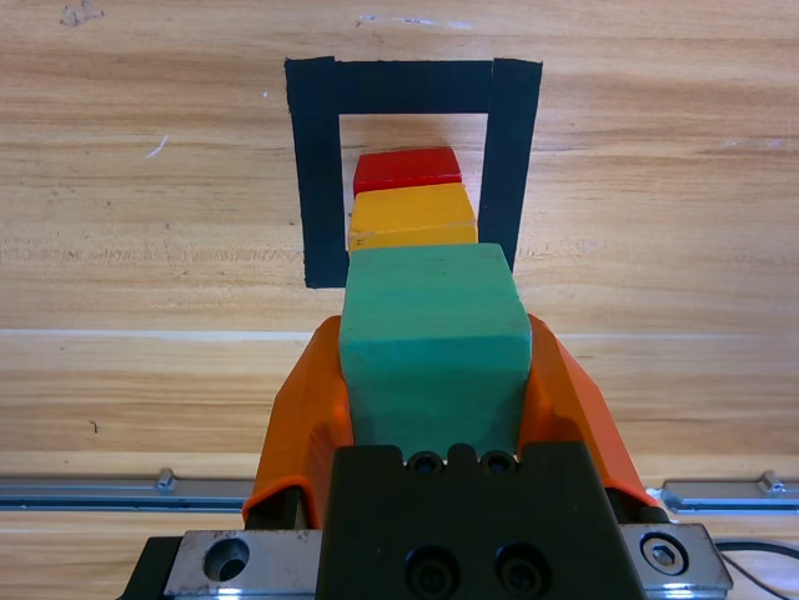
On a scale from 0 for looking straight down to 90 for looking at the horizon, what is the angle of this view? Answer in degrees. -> roughly 30 deg
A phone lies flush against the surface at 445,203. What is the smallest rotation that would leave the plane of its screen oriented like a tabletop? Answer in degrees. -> roughly 87 deg
